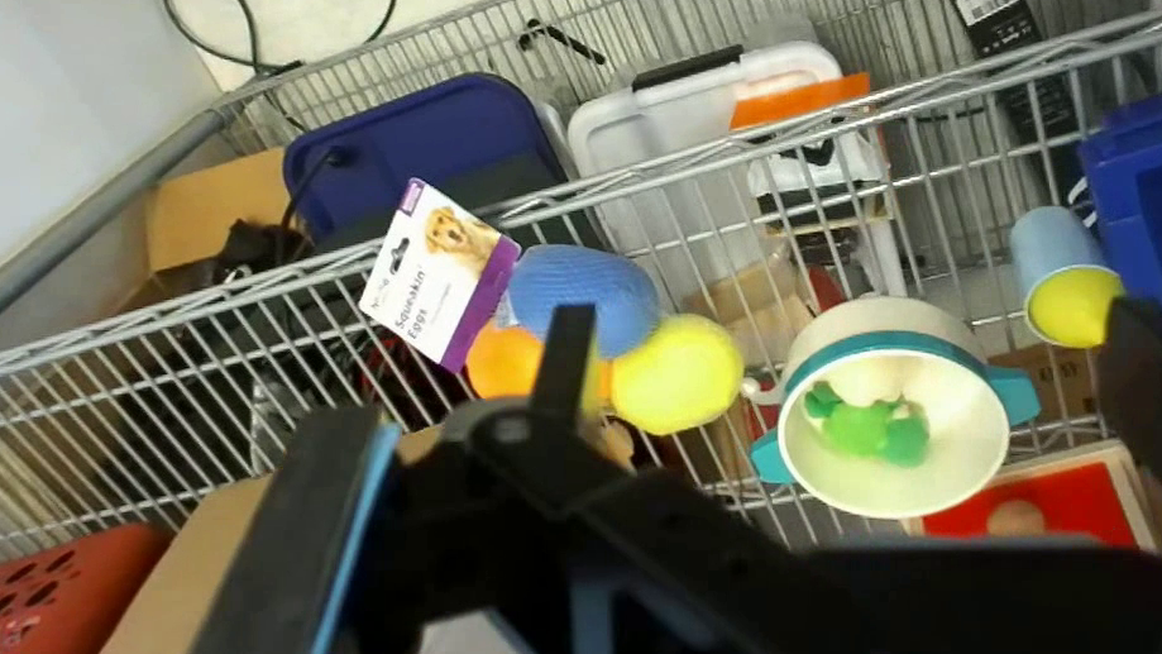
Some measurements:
> Which way would a fan aimed from the printed card at x=443, y=275 at the light-blue cup push the air, right or left as seen by the camera?
(A) right
(B) left
A
> If the light-blue cup were pushed straight away from the printed card at x=443, y=275, which way would it move from the camera's view, right or left?
(A) left
(B) right
B
